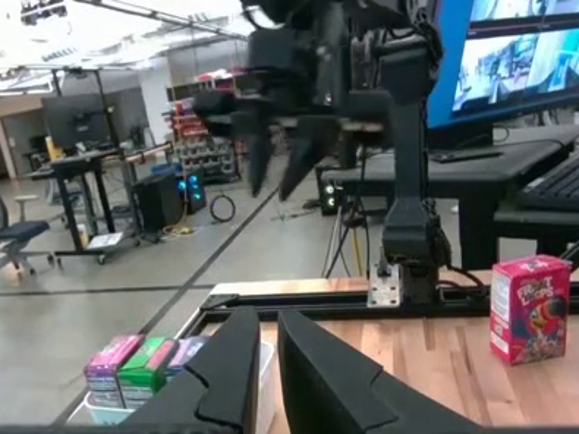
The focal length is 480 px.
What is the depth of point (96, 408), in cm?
50.5
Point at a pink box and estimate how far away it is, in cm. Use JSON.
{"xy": [531, 277], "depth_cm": 50.8}
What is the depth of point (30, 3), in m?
4.455
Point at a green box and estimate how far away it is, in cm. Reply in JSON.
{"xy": [142, 380], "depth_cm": 47.8}
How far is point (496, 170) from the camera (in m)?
0.848
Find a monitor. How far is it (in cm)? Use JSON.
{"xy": [531, 28], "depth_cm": 84.1}
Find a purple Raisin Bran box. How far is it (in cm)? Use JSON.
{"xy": [100, 370], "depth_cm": 48.7}
